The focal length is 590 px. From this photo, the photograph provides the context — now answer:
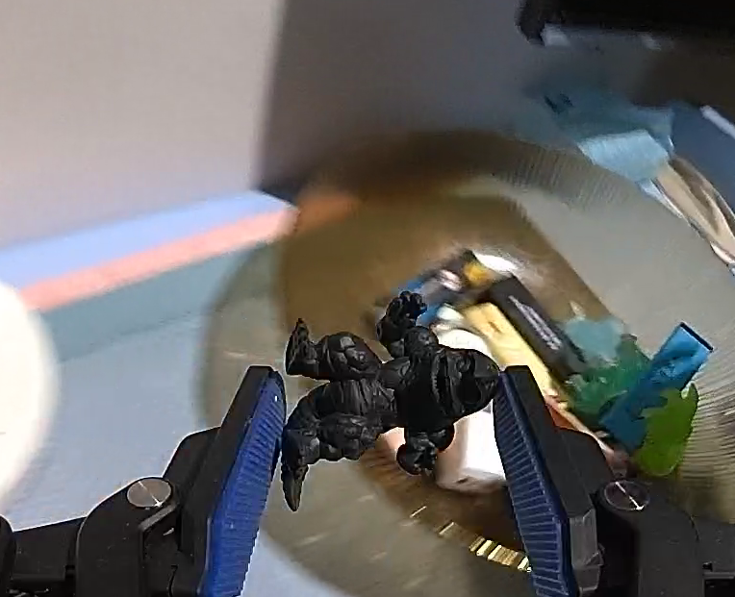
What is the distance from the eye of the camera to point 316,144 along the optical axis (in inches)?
15.65

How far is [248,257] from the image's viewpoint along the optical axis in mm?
338

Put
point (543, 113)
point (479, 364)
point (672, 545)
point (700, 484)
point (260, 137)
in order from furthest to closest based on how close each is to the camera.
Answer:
1. point (543, 113)
2. point (260, 137)
3. point (700, 484)
4. point (479, 364)
5. point (672, 545)

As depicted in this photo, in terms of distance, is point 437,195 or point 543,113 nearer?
point 437,195

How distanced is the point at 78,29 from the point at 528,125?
370 millimetres

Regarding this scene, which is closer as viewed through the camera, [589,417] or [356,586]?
[356,586]

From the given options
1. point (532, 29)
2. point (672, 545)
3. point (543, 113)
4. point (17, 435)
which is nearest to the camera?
point (672, 545)

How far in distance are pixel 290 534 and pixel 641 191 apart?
0.965 ft

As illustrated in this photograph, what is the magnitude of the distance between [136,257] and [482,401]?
10.36 inches

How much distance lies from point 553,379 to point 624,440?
0.056 meters

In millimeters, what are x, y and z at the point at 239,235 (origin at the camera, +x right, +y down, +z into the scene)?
(-79, -38, 359)

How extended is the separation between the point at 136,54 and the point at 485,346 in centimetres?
24.6

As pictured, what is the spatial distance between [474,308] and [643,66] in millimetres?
398

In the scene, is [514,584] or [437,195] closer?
[514,584]

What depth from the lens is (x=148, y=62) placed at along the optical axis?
286 mm

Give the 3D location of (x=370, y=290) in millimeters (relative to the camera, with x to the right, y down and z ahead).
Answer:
(2, -4, 327)

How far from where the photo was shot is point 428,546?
249 millimetres

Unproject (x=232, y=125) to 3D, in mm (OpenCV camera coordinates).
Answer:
(-84, -105, 347)

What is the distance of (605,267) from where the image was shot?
37.4cm

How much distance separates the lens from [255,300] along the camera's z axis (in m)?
0.318

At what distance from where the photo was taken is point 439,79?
41.2 cm

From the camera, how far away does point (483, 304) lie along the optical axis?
343 millimetres

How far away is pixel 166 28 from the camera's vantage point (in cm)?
27.6
